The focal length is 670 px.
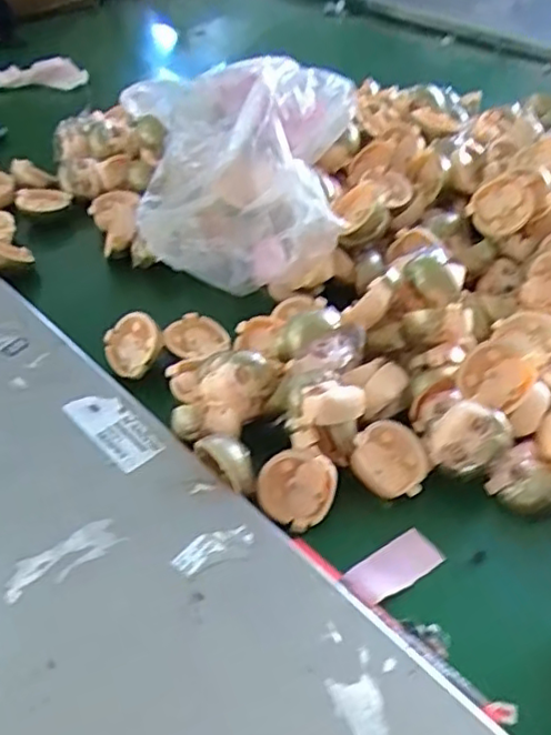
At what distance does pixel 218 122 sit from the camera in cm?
59.5

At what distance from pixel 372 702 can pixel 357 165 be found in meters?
0.456

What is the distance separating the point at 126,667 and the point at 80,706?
0.027 m

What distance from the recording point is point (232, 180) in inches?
21.90

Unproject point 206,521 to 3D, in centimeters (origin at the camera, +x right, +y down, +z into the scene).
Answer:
(-4.1, 9.1, 39.7)

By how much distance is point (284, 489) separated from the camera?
16.78 inches

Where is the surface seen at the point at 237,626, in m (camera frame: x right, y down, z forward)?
(-0.020, 0.135, 0.347)

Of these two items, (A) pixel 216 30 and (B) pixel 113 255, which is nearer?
(B) pixel 113 255

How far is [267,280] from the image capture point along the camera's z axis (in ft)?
1.789

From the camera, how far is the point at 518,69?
0.941 m

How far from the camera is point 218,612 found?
1.162 feet

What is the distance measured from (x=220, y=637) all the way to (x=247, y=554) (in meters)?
0.051

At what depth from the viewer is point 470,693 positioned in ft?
1.112

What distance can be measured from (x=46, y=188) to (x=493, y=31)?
681 millimetres

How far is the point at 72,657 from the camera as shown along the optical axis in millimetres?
339

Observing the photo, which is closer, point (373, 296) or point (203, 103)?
point (373, 296)

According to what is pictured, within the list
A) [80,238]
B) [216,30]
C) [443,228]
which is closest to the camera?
[443,228]

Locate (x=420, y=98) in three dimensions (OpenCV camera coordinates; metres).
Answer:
(0.149, -0.277, 0.706)

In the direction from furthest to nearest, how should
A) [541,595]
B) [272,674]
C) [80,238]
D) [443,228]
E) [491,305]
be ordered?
[80,238] > [443,228] > [491,305] > [541,595] > [272,674]

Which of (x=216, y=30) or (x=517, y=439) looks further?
(x=216, y=30)

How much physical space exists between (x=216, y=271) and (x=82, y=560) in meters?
0.257

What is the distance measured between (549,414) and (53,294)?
43.7 centimetres

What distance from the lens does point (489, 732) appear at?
31.2 centimetres
